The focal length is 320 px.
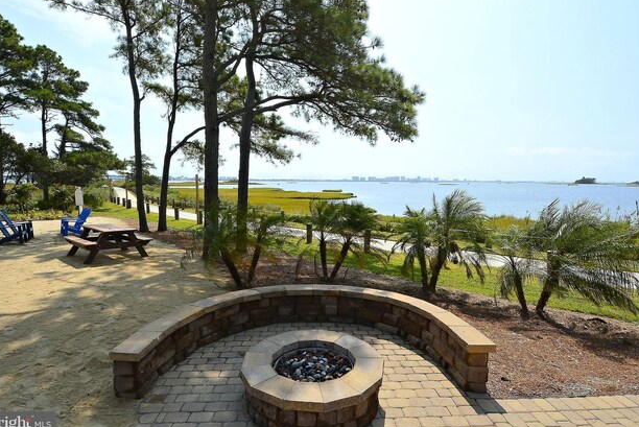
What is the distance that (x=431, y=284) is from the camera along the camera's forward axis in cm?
581

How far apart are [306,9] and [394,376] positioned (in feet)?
20.2

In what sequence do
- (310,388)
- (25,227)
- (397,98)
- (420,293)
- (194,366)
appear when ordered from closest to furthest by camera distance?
(310,388), (194,366), (420,293), (397,98), (25,227)

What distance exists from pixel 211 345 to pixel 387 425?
216 centimetres

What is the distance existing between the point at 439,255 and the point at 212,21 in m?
6.74

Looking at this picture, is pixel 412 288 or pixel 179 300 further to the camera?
pixel 412 288

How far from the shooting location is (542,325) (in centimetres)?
462

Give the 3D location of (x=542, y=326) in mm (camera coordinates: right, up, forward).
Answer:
(3205, -1621, 4569)

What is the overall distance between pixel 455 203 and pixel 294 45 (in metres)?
4.70

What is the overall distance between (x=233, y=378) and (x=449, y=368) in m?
2.13

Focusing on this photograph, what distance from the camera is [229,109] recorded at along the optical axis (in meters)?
11.3

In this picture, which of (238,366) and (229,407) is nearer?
(229,407)

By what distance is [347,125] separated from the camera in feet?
27.6

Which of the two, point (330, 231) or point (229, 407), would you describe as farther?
point (330, 231)

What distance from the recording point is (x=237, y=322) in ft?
13.1

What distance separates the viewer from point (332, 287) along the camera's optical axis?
443 cm

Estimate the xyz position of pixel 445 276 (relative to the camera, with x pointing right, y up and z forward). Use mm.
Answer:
(2982, -1485, 7512)

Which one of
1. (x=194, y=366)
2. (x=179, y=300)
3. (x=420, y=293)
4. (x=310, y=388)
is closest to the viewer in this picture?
(x=310, y=388)

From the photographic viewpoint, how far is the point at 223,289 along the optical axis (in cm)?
532

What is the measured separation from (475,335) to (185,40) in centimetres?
1248

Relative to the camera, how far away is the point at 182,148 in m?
12.7

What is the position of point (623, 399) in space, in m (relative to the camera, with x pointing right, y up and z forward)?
(2.69, -1.64, 2.82)

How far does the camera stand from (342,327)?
13.8 feet
